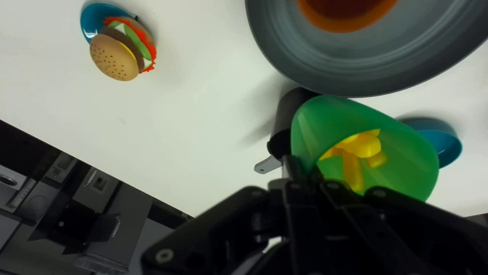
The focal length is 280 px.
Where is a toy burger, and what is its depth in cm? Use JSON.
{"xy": [122, 49], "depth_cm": 33.7}
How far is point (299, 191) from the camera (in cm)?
12.3
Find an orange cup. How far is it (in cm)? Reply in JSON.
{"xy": [336, 15], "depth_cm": 24.0}
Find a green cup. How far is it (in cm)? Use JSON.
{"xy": [331, 117], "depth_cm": 16.2}
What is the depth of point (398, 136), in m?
0.181
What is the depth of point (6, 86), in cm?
53.0
